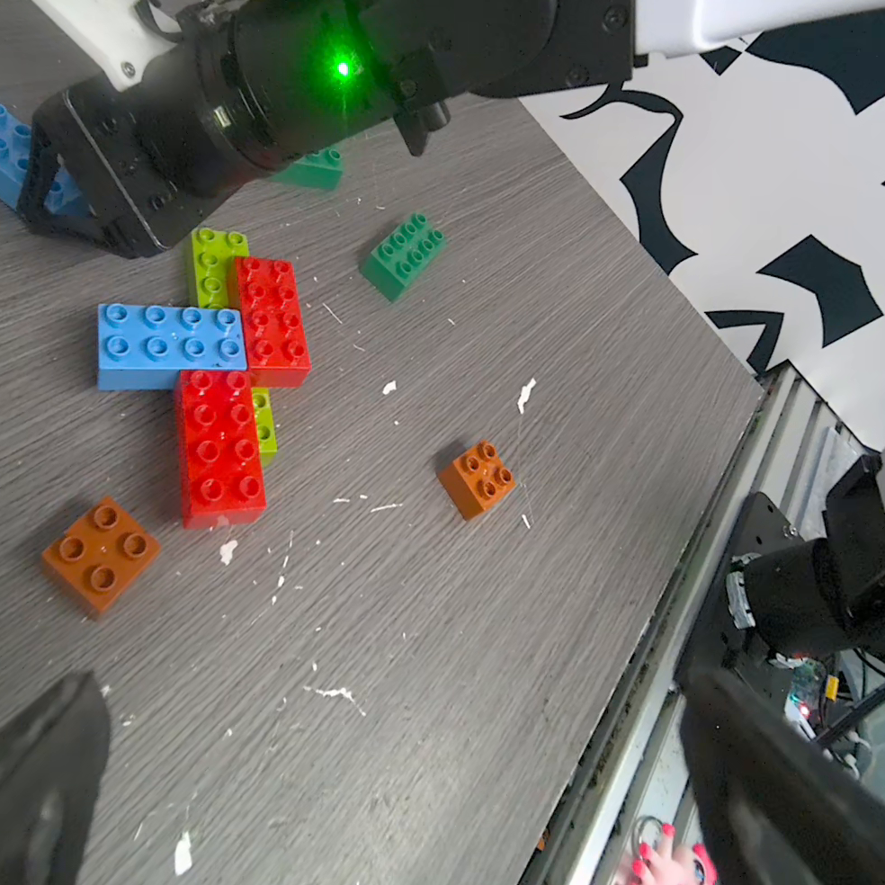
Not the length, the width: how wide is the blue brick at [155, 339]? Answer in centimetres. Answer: Around 3.6 cm.
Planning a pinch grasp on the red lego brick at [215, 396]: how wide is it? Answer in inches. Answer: Around 1.3 in.
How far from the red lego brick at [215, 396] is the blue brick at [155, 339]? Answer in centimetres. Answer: Around 3.6 cm.
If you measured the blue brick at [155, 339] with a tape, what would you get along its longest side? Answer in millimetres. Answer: Around 63 mm.
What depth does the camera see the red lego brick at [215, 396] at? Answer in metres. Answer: Around 0.276 m.
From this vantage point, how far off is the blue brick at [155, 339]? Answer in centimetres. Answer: Around 27.3 cm.
